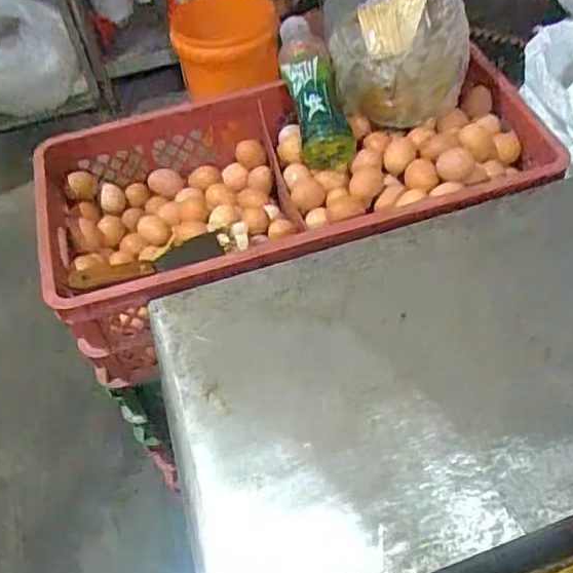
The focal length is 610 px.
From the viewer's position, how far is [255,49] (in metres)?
1.94

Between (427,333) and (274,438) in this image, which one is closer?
(274,438)

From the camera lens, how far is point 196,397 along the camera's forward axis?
0.57m

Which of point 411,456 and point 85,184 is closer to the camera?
point 411,456

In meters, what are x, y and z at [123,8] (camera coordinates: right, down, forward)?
(-0.633, -1.065, 2.547)

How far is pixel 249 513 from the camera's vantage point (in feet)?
1.62

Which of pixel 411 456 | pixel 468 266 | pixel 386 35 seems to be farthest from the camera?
pixel 386 35

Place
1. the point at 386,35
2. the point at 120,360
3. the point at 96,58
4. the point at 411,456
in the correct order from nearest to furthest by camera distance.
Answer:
the point at 411,456 → the point at 120,360 → the point at 386,35 → the point at 96,58

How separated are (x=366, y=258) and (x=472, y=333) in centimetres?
15.1

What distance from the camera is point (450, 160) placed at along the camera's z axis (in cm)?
80.7

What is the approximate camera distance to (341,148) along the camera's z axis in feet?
2.83

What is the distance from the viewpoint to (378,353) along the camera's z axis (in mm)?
599

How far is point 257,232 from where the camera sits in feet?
2.80

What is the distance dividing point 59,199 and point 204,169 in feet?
0.72

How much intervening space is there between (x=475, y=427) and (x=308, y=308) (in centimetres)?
20.9

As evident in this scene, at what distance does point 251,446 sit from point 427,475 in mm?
157

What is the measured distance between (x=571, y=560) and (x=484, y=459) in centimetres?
10.2

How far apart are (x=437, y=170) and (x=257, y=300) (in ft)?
1.02

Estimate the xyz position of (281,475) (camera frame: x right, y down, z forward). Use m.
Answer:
(-0.004, 0.165, 0.516)

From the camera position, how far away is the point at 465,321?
617 millimetres

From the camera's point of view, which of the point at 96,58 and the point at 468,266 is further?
the point at 96,58

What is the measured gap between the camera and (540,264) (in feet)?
2.17

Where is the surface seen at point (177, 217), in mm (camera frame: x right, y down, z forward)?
(-158, -97, 902)
